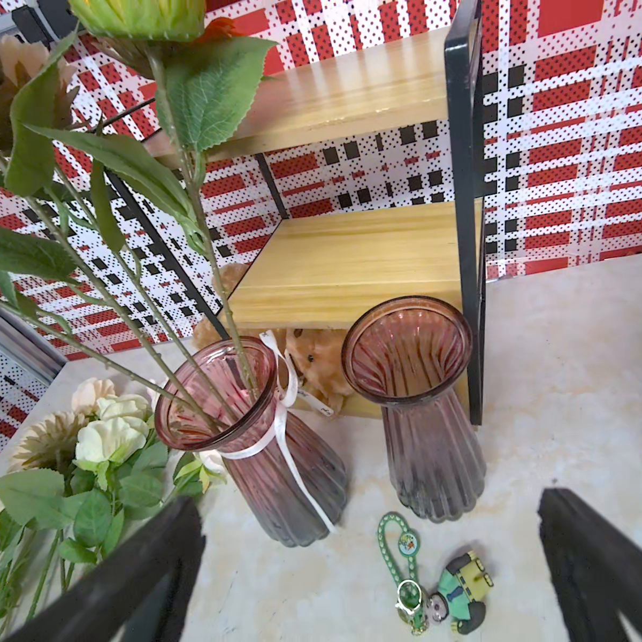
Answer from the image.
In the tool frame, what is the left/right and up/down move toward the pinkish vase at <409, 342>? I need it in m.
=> 0.033 right and 0.066 down
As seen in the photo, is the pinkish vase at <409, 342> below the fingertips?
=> no
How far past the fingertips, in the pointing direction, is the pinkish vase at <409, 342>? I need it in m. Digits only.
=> 0.201
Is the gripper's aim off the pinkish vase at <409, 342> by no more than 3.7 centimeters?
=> no
